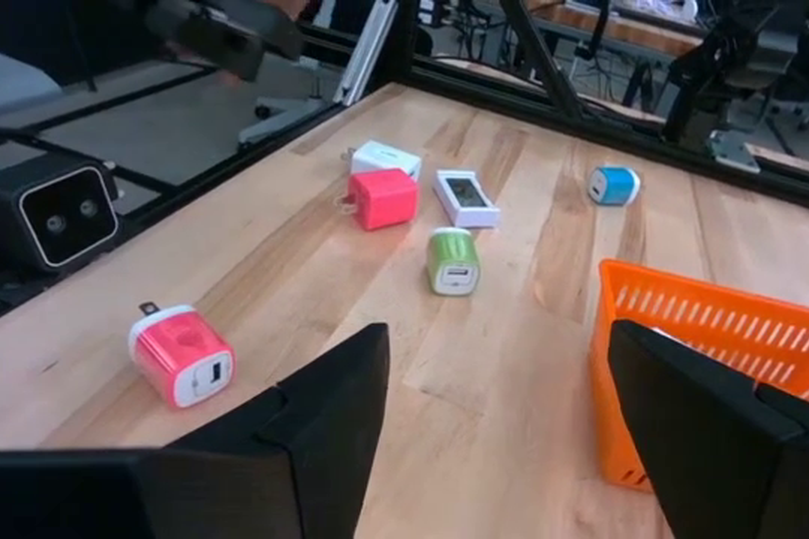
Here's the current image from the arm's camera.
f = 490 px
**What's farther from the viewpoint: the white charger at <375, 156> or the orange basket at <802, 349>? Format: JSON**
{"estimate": "white charger"}

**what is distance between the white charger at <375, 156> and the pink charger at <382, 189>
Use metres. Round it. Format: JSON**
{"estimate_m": 0.06}

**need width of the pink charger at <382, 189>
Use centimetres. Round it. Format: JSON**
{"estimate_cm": 4}

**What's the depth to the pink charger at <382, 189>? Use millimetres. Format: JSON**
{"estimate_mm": 335}

